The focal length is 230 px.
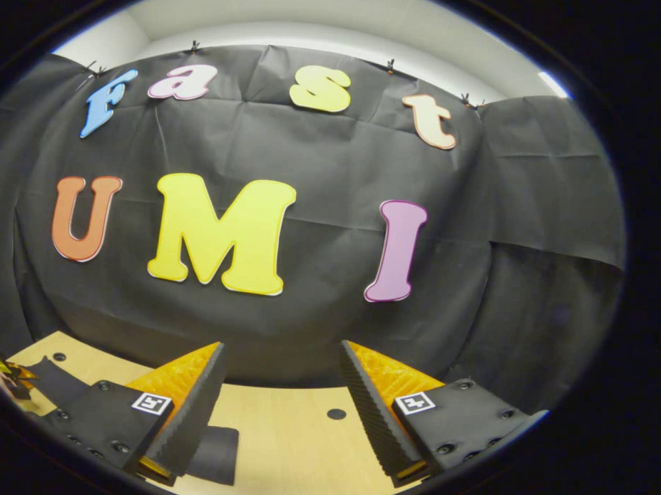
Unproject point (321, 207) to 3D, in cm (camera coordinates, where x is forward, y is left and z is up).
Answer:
(57.6, 1.9, 11.4)

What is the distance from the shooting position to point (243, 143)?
529mm

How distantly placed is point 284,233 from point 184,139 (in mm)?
419

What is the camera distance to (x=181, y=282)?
48.1 cm

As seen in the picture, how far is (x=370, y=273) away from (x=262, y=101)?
0.654m

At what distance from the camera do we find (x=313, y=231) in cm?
56.7

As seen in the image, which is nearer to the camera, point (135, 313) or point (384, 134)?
point (135, 313)

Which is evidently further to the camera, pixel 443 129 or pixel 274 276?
pixel 443 129

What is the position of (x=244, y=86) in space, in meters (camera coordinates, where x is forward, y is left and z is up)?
(0.533, 0.236, 0.597)

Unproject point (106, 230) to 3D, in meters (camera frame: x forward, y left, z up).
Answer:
(0.411, 0.608, 0.062)

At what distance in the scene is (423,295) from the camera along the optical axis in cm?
66.4

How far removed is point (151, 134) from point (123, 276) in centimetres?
48.1

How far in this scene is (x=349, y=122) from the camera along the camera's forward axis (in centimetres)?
62.7

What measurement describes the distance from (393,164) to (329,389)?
2.675 ft

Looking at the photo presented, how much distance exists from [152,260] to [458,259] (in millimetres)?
909

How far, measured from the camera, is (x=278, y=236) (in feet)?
1.785

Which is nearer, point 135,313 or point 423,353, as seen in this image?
point 135,313

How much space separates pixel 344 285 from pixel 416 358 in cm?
43.8

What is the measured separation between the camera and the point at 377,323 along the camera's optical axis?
0.635m

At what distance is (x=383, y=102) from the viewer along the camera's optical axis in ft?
2.180

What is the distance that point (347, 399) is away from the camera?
571 millimetres
